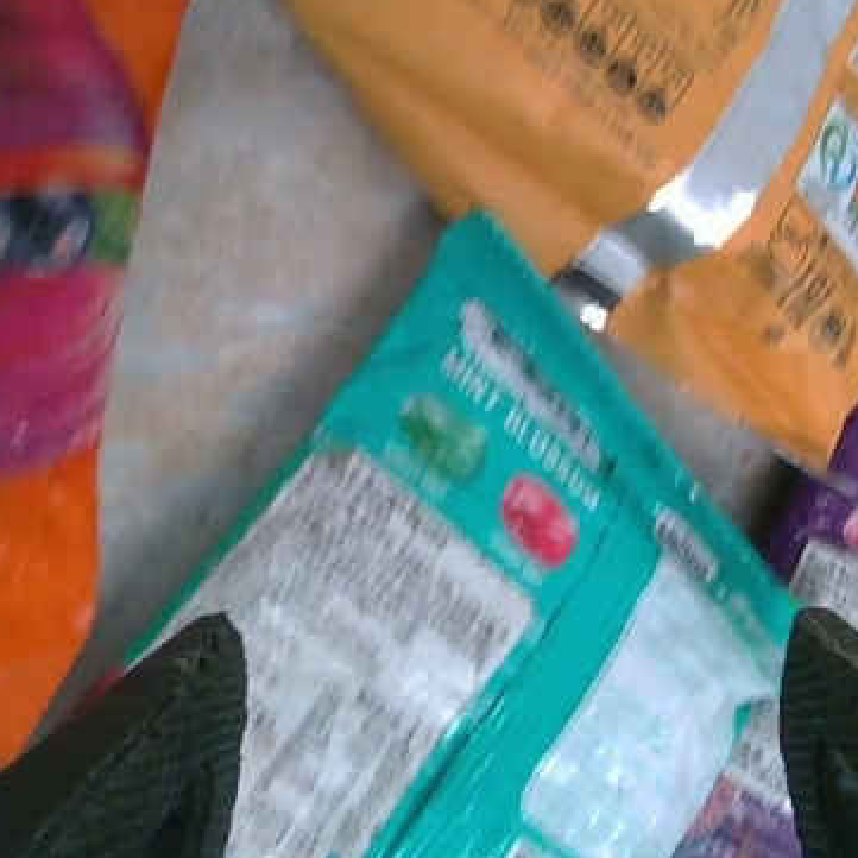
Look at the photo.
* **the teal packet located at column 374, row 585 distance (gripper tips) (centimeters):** 6
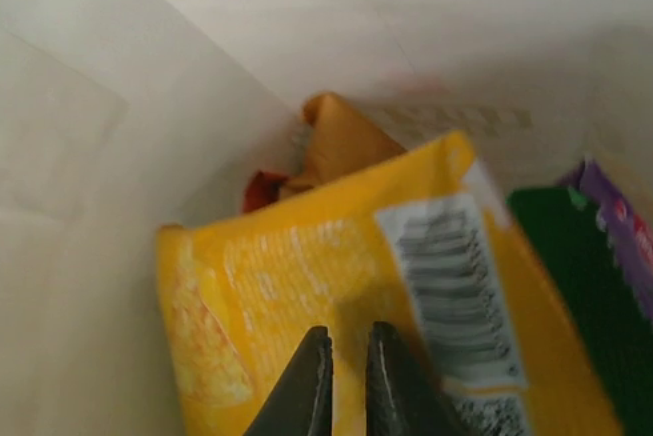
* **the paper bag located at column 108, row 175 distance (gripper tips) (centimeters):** 10
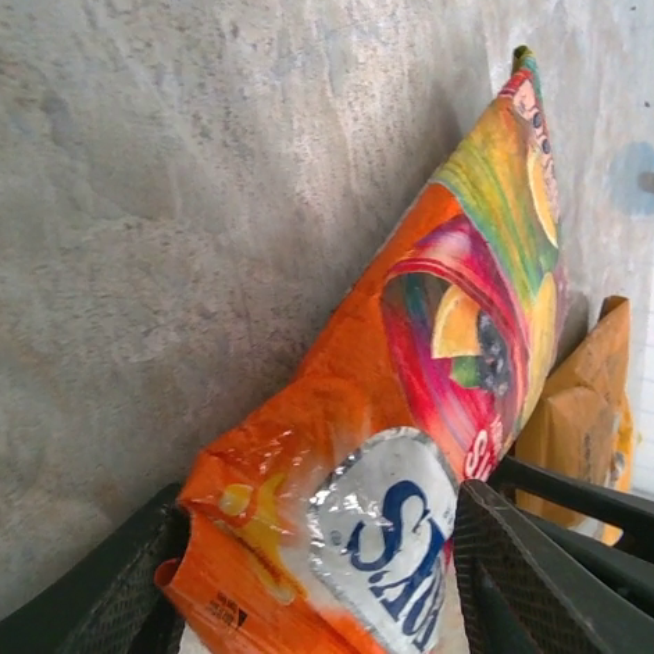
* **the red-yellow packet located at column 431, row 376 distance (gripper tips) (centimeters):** 3
